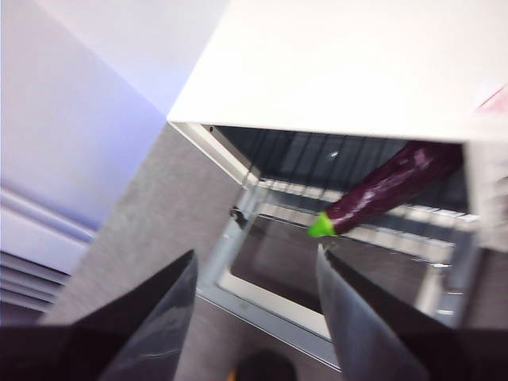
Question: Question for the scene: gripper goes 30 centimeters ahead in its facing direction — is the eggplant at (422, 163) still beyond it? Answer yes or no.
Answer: no

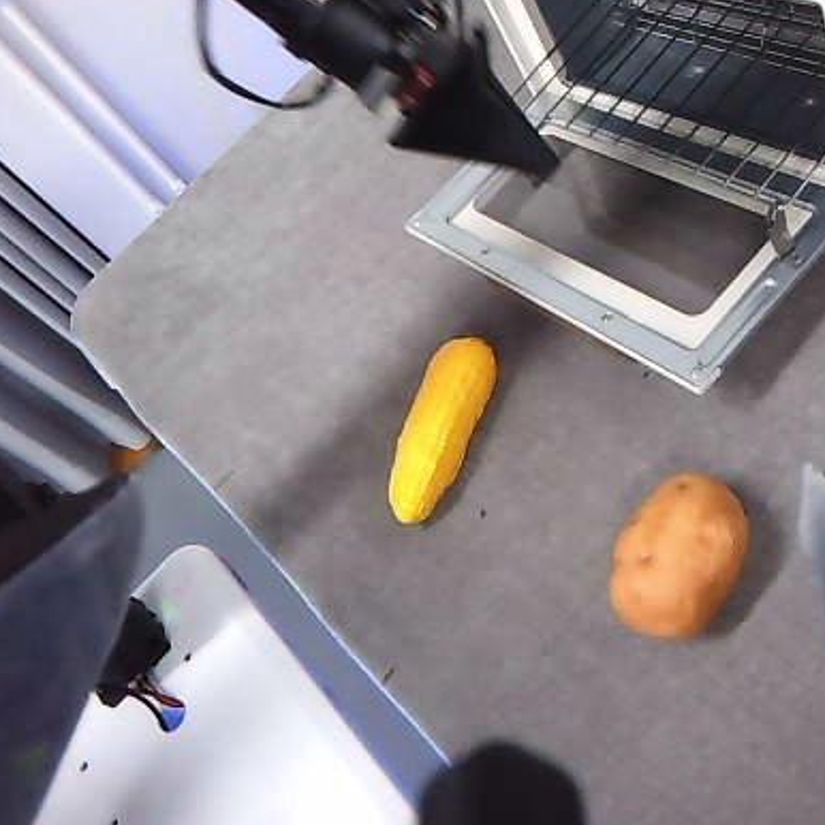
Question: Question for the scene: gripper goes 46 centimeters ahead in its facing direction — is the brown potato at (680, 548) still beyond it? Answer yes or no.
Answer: no

